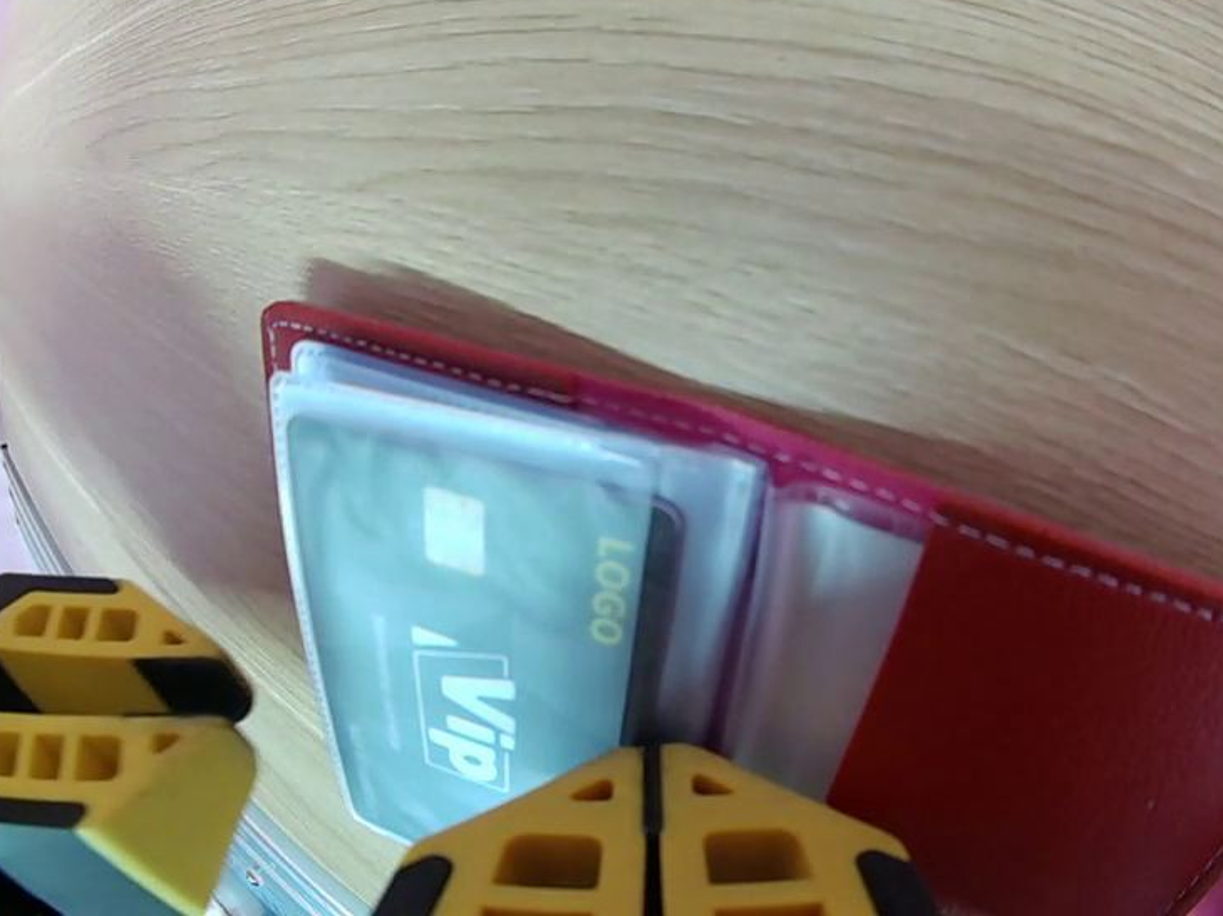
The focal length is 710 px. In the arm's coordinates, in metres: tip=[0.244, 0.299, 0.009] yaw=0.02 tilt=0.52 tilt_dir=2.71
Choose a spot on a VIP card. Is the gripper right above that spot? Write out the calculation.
VIP card: at (456, 635)
Spot straight below the gripper: (680, 754)
Offset right in the image ≈ -0.028 m
Offset up in the image ≈ 0.019 m
Image right, in the arm's axes = (cos(yaw), sin(yaw)) = (cos(0.02), sin(0.02)) = (1.000, 0.020)
Image up, in the arm's axes = (-sin(yaw), cos(yaw)) = (-0.020, 1.000)
Move = offset right × image right + offset up × image up = -0.028 × (1.000, 0.020) + 0.019 × (-0.020, 1.000) = (-0.028, 0.018) m
Goal = tip + move = (0.244, 0.299) + (-0.028, 0.018) = (0.216, 0.317) m
Distance to move = √((-0.028)² + 0.018²) = 0.033 m
Lined up (within 0.02 m)? 0.033 ≥ 0.02, so no
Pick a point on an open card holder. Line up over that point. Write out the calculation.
Open card holder: at (1091, 687)
Spot straight below the gripper: (680, 754)
Offset right in the image ≈ 0.052 m
Offset up in the image ≈ 0.027 m
Image right, in the arm's axes = (cos(yaw), sin(yaw)) = (cos(0.02), sin(0.02)) = (1.000, 0.020)
Image up, in the arm's axes = (-sin(yaw), cos(yaw)) = (-0.020, 1.000)
Move = offset right × image right + offset up × image up = 0.052 × (1.000, 0.020) + 0.027 × (-0.020, 1.000) = (0.051, 0.028) m
Goal = tip + move = (0.244, 0.299) + (0.051, 0.028) = (0.295, 0.327) m
Distance to move = √(0.051² + 0.028²) = 0.058 m
Lined up before moving (within 0.02 m)? 0.058 ≥ 0.02, so no
